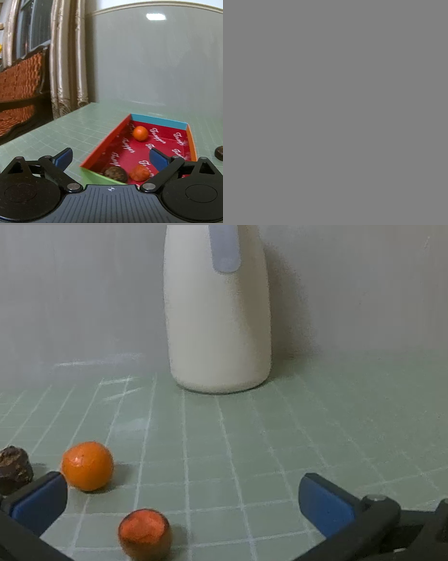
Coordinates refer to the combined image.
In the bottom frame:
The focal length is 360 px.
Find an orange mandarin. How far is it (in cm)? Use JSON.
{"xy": [87, 466], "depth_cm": 24.3}
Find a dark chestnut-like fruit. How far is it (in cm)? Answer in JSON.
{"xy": [6, 463], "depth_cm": 25.3}
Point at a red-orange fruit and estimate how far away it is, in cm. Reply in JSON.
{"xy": [145, 530], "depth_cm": 18.0}
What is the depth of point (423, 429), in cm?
28.6
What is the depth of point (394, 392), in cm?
37.0
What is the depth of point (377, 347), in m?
0.519
